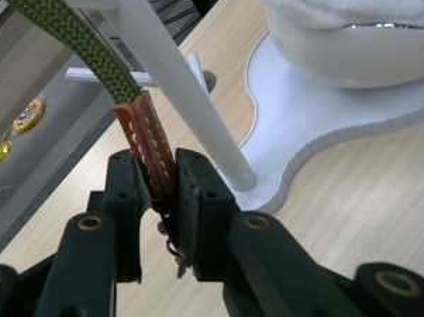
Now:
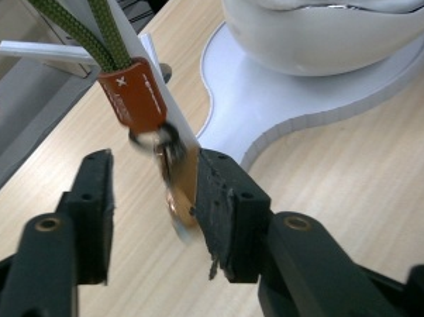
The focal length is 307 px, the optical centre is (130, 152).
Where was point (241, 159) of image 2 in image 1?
[284, 169]
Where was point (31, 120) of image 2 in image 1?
[77, 119]
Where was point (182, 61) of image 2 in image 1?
[226, 69]
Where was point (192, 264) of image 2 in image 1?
hidden
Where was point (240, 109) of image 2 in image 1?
[284, 119]
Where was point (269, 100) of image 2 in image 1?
[315, 111]
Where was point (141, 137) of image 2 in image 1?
moved
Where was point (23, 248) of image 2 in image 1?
on the gripper
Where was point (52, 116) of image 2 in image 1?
[97, 115]
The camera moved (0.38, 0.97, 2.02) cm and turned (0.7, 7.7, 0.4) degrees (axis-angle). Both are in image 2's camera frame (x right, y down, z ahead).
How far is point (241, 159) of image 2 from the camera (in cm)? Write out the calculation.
In image 1: (284, 169)
Lens distortion: small
Corrected for the turn = (284, 169) rotated by (-0.7, -7.7, -0.4) degrees = (236, 171)
Shift in y = 171 − 159 = 12 px
Pixels from centre = 171 − 152 = 19 px
Depth = (focal length × move down − pixels from centre × move ahead) / shift = (307 × 0.97 − 19 × 2.02) / 12 = (297.79 − 38.38) / 12 = 259.41 / 12 = 21.6 cm
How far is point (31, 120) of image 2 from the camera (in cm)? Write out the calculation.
In image 1: (77, 119)
Lens distortion: small
Corrected for the turn = (77, 119) rotated by (-0.7, -7.7, -0.4) degrees = (33, 122)
Shift in x = 33 − 31 = 2 px, too small to triangulate
Depth ≈ 164.5 cm
